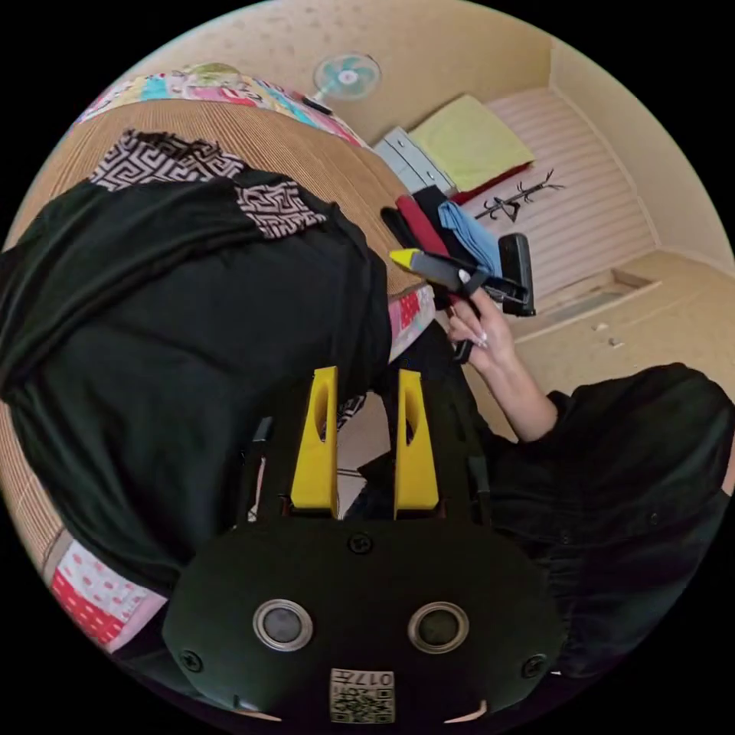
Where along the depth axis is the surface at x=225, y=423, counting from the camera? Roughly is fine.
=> 15 centimeters
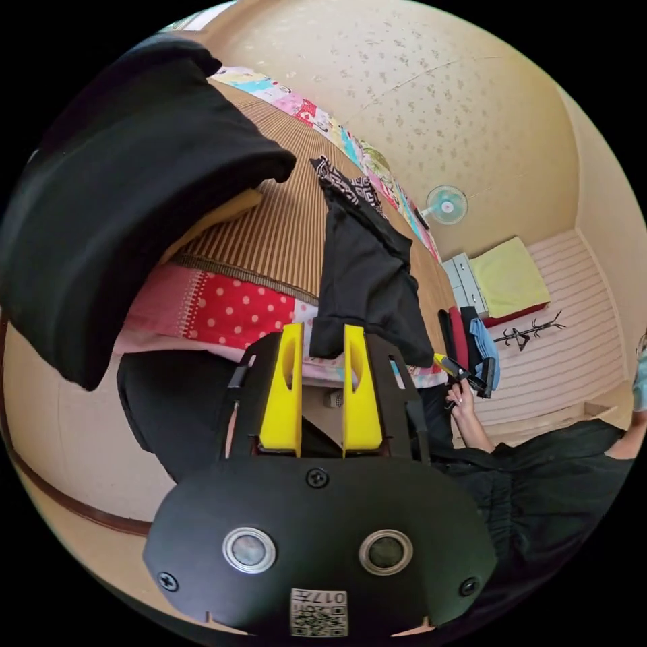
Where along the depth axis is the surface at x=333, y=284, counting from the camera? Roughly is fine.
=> 34 centimeters
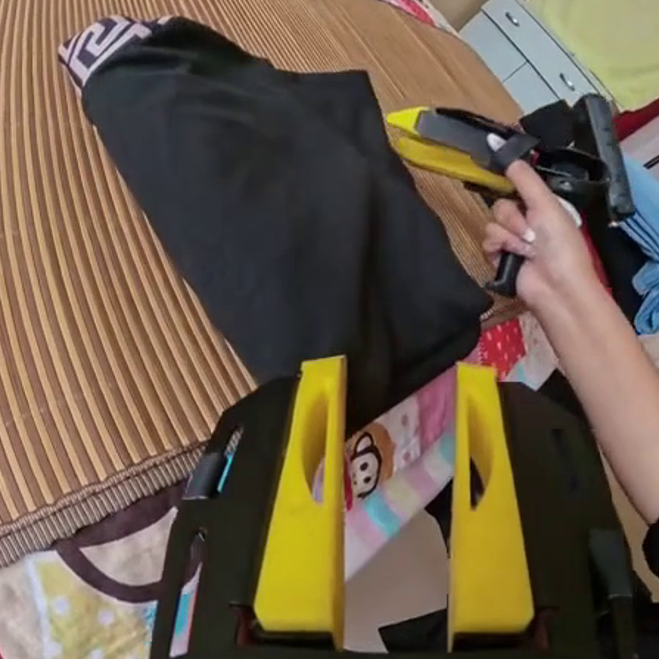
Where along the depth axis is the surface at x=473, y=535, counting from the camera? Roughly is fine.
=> 7 centimeters
